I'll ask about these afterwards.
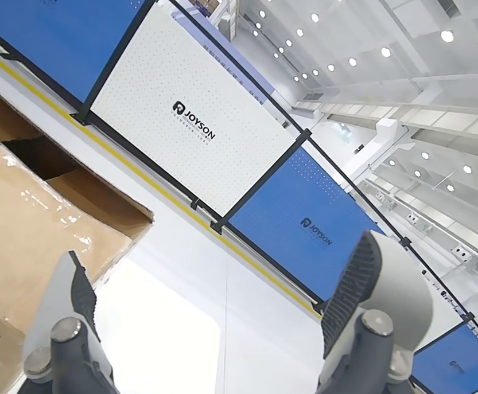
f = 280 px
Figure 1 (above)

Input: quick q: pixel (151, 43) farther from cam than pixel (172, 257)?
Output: Yes
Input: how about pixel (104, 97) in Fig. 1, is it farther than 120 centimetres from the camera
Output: Yes
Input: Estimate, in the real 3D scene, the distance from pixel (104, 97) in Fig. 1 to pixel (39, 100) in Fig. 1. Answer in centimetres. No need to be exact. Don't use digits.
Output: Forty-seven centimetres
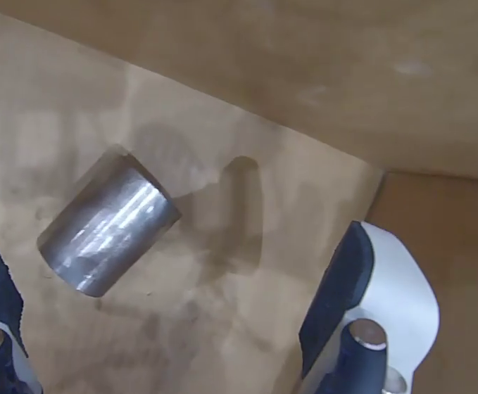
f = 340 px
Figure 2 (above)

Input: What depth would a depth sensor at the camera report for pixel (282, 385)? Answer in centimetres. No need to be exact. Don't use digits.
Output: Twenty-one centimetres
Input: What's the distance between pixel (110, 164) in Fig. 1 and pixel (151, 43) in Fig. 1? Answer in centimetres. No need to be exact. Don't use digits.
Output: Ninety-seven centimetres
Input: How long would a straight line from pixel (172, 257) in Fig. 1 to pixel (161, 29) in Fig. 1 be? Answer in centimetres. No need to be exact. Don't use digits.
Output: One hundred sixty-eight centimetres
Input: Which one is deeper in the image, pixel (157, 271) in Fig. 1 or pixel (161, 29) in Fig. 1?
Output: Pixel (161, 29) in Fig. 1
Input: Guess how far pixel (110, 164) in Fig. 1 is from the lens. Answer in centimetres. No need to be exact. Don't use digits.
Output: Two hundred six centimetres
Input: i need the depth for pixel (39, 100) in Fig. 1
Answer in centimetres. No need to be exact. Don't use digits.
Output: Two hundred one centimetres
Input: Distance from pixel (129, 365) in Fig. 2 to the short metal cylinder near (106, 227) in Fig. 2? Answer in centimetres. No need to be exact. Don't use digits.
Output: Ten centimetres
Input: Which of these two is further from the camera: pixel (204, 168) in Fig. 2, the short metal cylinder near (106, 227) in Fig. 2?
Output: Pixel (204, 168) in Fig. 2
